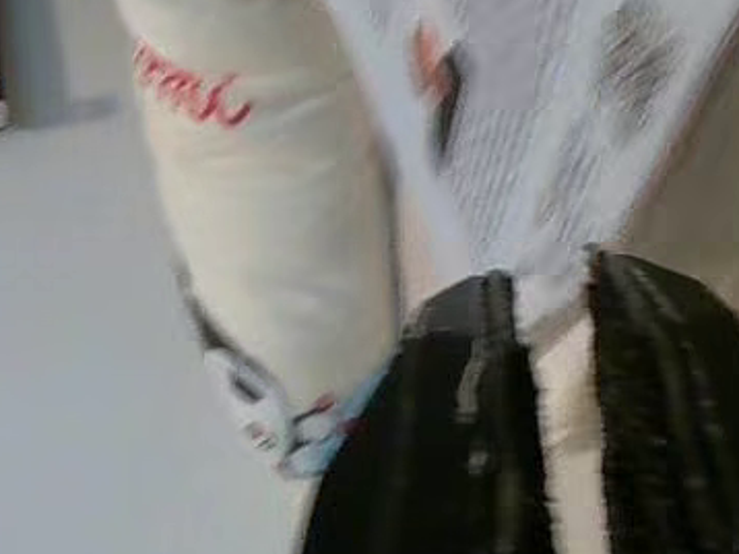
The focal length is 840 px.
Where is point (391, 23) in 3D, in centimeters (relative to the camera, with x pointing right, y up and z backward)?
(0.6, 6.7, -22.0)

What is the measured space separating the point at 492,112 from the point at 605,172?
4.9 cm

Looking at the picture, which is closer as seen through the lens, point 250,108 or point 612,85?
point 612,85

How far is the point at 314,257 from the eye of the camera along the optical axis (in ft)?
1.449

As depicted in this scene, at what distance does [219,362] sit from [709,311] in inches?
17.96

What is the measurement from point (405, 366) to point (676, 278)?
3.3cm

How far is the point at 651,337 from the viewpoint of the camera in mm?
77

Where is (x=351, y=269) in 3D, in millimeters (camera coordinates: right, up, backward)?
(-8, 4, -448)

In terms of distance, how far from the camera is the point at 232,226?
447 millimetres

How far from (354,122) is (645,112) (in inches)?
11.60

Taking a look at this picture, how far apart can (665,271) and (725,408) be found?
27 millimetres

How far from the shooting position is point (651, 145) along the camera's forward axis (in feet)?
0.359

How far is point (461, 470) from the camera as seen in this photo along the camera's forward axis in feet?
0.219

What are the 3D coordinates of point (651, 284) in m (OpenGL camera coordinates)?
(0.030, -0.001, -0.088)

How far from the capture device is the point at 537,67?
142 millimetres

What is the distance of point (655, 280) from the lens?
0.294 ft

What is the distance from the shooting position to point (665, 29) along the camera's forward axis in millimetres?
103

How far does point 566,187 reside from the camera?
0.130 meters

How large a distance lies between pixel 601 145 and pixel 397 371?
5.7 centimetres

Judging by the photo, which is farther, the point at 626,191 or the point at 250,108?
the point at 250,108
